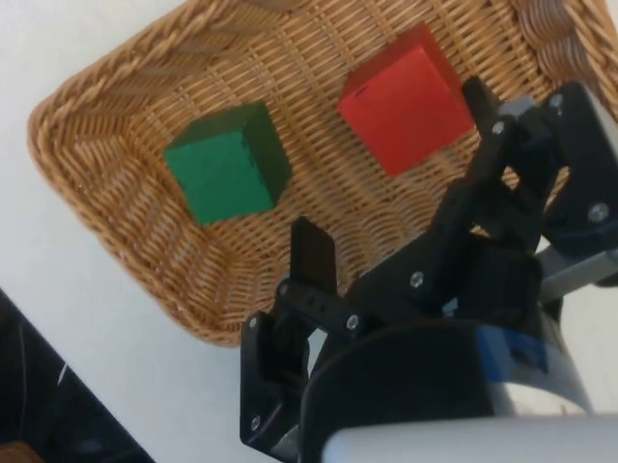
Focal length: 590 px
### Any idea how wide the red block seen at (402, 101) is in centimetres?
6.0 centimeters wide.

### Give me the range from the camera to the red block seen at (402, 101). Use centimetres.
Close to 27.9 centimeters.

